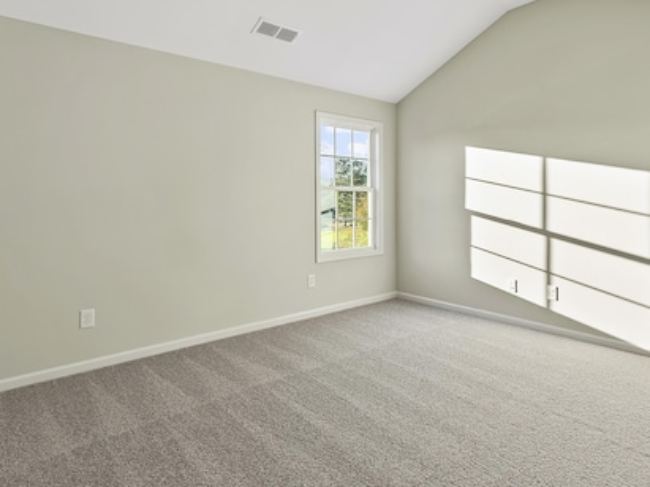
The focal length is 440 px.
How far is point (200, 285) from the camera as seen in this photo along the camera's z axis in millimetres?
3828

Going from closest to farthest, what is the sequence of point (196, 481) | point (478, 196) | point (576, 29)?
point (196, 481) < point (576, 29) < point (478, 196)

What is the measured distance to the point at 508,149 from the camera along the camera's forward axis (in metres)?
4.04

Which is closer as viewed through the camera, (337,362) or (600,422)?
(600,422)

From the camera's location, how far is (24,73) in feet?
9.71

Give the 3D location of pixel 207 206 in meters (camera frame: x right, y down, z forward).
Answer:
(-0.96, -0.32, 3.82)

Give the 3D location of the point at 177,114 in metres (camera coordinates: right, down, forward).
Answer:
(-1.15, -1.04, 3.59)

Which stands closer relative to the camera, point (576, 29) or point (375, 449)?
point (375, 449)

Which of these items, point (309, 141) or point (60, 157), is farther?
point (309, 141)

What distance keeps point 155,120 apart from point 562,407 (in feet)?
11.2

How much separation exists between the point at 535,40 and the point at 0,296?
4535mm

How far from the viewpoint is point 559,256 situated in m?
3.72

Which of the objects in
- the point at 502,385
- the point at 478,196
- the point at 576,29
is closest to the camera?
the point at 502,385

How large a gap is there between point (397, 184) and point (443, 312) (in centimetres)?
158

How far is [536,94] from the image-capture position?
378 centimetres

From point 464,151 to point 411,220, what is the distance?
1.03 meters

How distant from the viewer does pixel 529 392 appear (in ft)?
8.96

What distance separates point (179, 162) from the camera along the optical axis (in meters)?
3.63

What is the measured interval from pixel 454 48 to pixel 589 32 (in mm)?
1312

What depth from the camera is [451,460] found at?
2064 millimetres

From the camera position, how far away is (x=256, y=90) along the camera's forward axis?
400cm

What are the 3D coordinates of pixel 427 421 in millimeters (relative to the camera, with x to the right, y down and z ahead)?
(565, 950, 2432)

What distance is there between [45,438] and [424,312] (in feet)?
10.9
